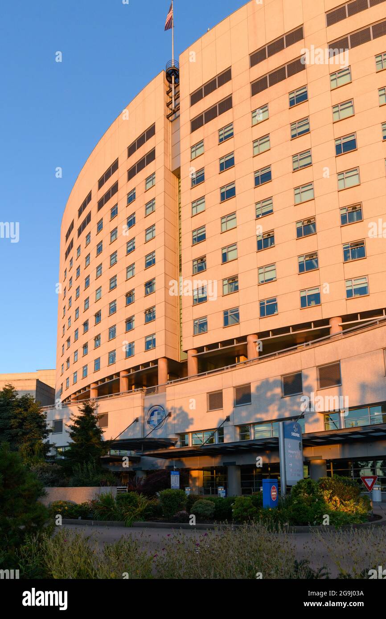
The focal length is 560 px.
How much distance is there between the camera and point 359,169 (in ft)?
134

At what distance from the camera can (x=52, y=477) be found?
35812mm

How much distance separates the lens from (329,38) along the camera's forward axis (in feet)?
147

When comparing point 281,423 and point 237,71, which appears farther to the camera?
point 237,71

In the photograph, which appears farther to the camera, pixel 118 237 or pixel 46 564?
pixel 118 237

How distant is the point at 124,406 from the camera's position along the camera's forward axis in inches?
2085

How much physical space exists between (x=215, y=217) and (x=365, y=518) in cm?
3450

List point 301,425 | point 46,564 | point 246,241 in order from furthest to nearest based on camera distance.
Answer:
point 246,241
point 301,425
point 46,564

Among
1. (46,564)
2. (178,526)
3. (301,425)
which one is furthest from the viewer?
(301,425)

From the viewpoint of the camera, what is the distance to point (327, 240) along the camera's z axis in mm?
41531

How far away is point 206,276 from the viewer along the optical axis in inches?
1975

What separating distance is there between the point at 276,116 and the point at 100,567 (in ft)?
144

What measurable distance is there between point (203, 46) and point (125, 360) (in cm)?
3246

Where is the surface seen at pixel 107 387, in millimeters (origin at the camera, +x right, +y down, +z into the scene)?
(-9942, 9111, 65250)

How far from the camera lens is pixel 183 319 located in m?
51.4

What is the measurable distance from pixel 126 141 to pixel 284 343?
33271mm

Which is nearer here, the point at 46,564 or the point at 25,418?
the point at 46,564

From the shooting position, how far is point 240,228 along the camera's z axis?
48.0m

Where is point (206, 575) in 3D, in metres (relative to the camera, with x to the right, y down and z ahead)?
(0.22, 4.26, 8.97)

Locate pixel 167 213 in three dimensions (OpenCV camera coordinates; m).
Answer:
(-2.56, -9.75, 56.88)

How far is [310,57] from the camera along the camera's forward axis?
4569cm

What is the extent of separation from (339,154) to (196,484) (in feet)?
92.1

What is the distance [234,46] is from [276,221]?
1880 cm
